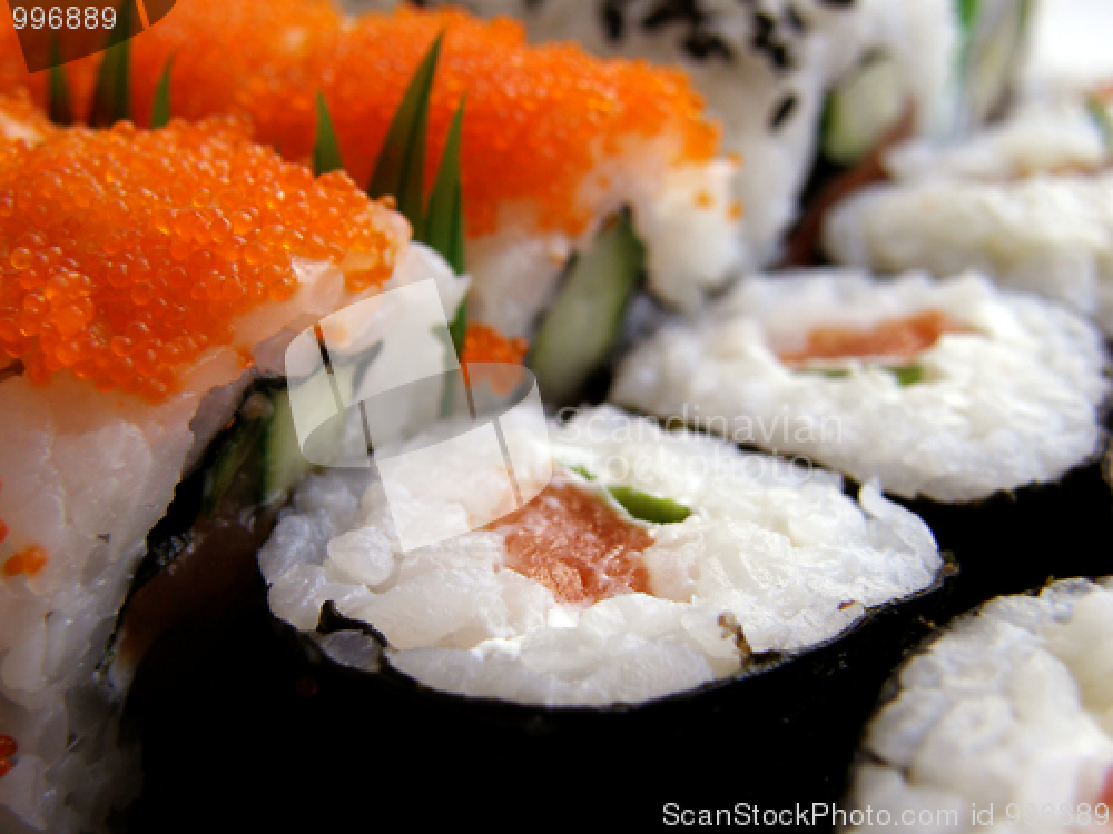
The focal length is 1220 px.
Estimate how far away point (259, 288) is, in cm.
6.0
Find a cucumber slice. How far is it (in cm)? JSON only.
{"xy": [588, 312], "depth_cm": 8.5}
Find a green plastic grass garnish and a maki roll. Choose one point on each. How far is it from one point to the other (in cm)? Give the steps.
Green plastic grass garnish: pixel (408, 143), depth ≈ 7.3 cm
Maki roll: pixel (602, 568), depth ≈ 6.3 cm
Offset across the image ≈ 2.6 cm
Depth offset = 7.3 − 6.3 = 1.0 cm
Distance = √(offset across the image² + depth offset²) = √(2.6² + 1.0²) = 2.8 cm
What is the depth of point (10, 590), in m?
0.057
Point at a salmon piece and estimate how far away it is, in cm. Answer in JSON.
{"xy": [875, 339], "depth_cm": 8.7}
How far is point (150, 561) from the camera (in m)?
0.061
